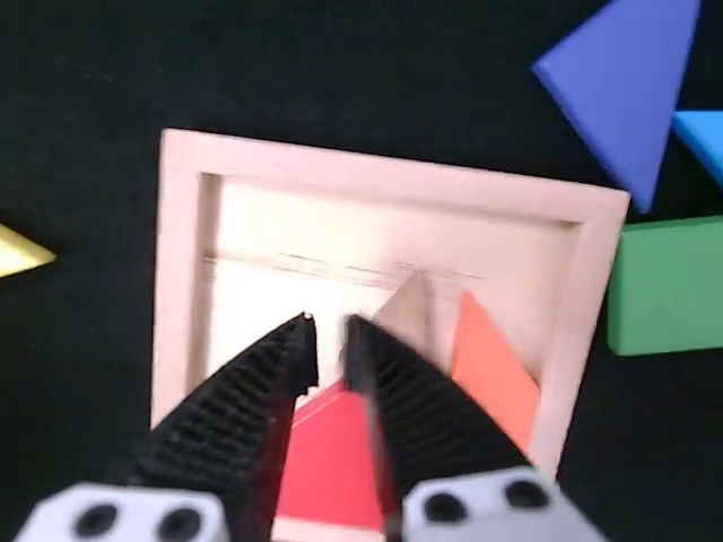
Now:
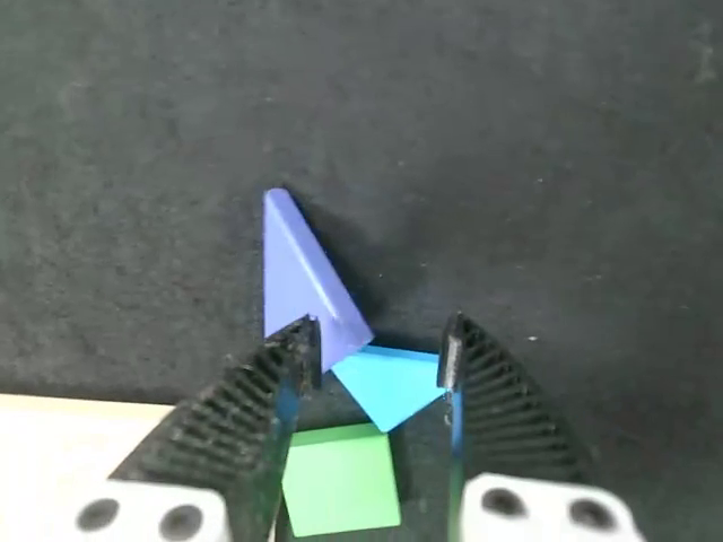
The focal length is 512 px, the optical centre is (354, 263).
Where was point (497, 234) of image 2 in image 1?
out of view
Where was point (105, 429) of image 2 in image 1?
[402, 188]
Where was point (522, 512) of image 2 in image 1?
on the gripper
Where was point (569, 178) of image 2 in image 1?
out of view
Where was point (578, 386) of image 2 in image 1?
out of view
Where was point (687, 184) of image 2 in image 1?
out of view
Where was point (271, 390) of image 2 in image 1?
on the gripper
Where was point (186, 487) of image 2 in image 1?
on the gripper
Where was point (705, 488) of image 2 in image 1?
out of view
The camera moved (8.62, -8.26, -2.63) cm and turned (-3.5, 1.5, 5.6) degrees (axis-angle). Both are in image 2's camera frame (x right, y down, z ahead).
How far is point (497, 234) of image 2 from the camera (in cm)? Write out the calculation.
In image 1: out of view, so can't triangulate
Depth by eye ≈ 14.6 cm
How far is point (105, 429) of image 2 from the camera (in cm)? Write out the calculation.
In image 1: (402, 188)
Lens distortion: small
Corrected for the turn = (402, 188) rotated by (3.5, -1.5, -5.6) degrees = (380, 152)
Parallax in y = 152 − 429 = -277 px
Pixels from centre = 152 − 263 = -111 px
Depth = (focal length × move down − pixels from centre × move ahead) ÷ parallax = (512 × (-8.26) − (-111) × (-2.63)) ÷ (-277) = (-4229.12 − 291.93) ÷ (-277) = -4521.05 ÷ (-277) = 16.3 cm
